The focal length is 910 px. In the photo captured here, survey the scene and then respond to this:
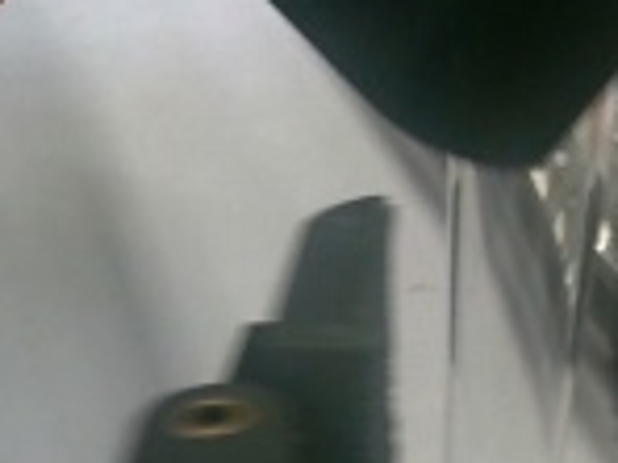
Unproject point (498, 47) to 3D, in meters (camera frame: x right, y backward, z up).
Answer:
(0.013, -0.060, 0.012)

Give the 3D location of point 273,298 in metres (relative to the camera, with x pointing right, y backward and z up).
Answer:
(-0.007, -0.207, -0.015)

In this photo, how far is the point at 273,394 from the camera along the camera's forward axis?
7.8 cm

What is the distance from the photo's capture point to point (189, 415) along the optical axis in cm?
7.7

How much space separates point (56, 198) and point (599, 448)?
0.14 meters

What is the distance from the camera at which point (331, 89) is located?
0.828ft

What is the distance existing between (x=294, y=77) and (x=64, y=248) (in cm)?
7.9

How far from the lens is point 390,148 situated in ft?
0.77

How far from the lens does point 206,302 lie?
20.7 centimetres

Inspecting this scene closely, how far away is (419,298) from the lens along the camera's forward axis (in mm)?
203

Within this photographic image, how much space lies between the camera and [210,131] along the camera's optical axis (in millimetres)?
245

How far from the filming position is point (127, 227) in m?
0.22

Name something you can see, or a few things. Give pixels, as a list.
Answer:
- tube [507, 410]
